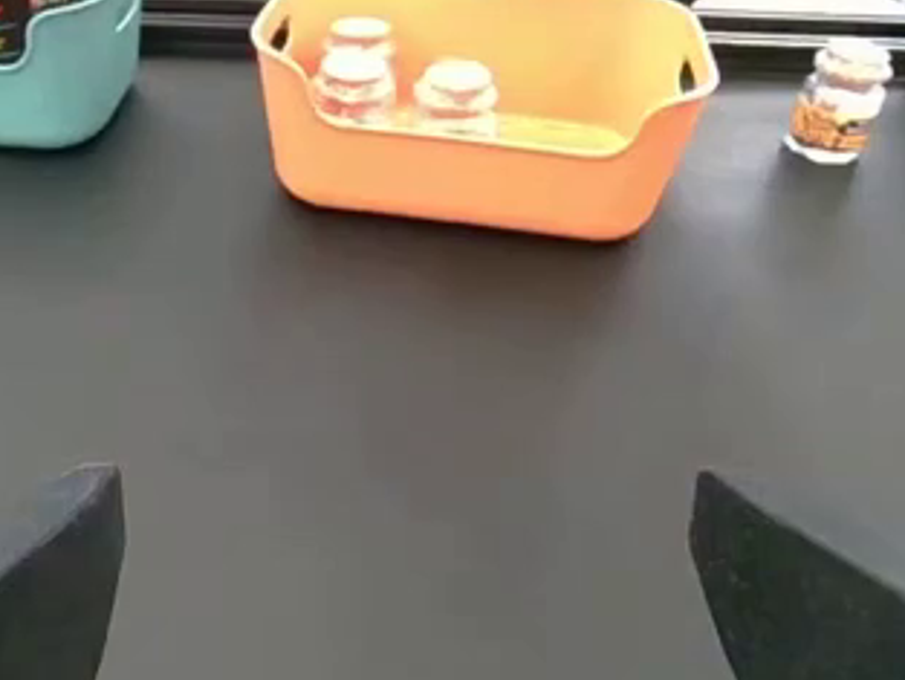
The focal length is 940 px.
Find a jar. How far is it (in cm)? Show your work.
Position in the image: (845, 88)
Opposite edges: (815, 161), (865, 41)
Apparent size = √((865 - 815)² + (161 - 41)²) = 130 px
Actual size ≈ 6.7 cm
Distance from the camera = focal length × actual size / apparent size = 940 × 6.7 / 130 = 48.4 cm
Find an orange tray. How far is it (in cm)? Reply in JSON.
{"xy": [594, 50], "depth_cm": 50.8}
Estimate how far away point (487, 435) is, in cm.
34.2
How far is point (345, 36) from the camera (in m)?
0.478
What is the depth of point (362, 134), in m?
0.423
